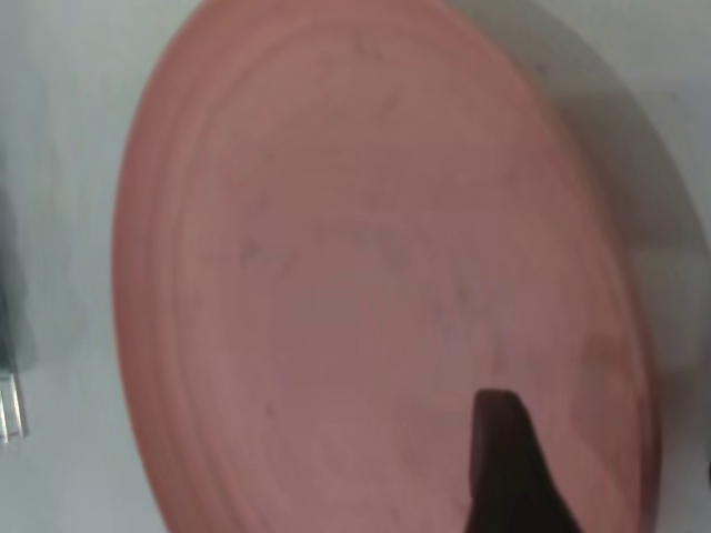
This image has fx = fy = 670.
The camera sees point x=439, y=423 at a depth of 6.8 in.
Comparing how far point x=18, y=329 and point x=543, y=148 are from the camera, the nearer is point x=543, y=148.
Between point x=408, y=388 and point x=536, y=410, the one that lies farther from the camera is point x=408, y=388.
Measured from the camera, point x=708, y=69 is 4.6 in away.
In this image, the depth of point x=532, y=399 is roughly 6.0 in.
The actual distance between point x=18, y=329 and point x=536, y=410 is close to 13.5 in.
